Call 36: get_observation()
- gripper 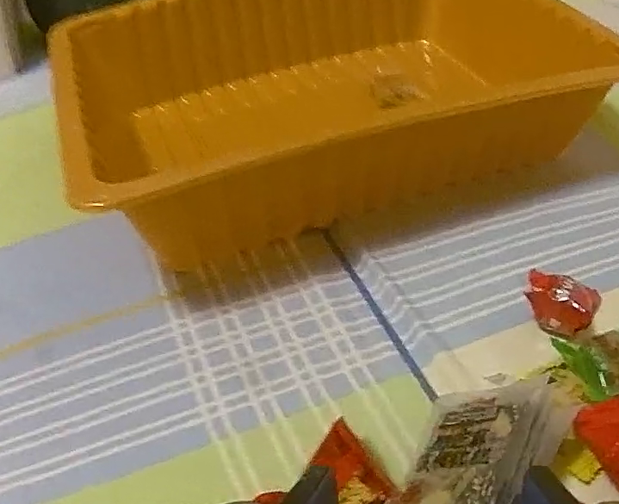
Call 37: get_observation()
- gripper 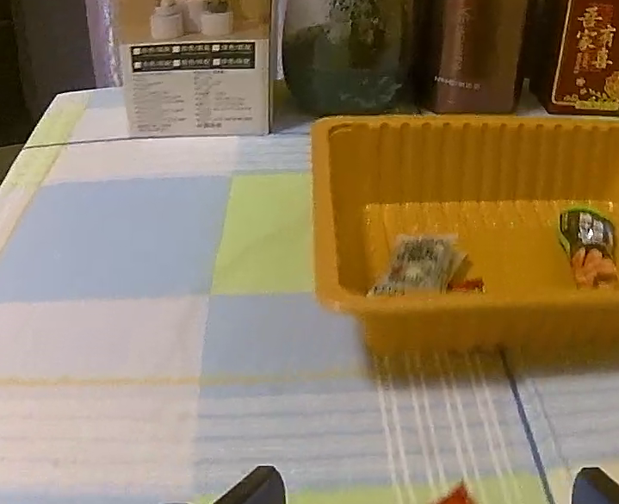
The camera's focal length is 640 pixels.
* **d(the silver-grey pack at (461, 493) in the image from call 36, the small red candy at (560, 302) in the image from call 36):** 0.10 m
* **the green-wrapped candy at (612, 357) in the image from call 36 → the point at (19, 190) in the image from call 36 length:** 0.30 m
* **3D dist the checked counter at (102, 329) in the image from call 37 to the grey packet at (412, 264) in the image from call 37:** 0.20 m
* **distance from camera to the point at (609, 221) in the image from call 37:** 0.43 m
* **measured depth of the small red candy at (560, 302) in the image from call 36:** 0.23 m
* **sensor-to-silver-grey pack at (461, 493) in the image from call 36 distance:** 0.15 m
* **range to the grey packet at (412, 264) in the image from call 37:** 0.39 m
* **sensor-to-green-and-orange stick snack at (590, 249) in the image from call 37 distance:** 0.40 m
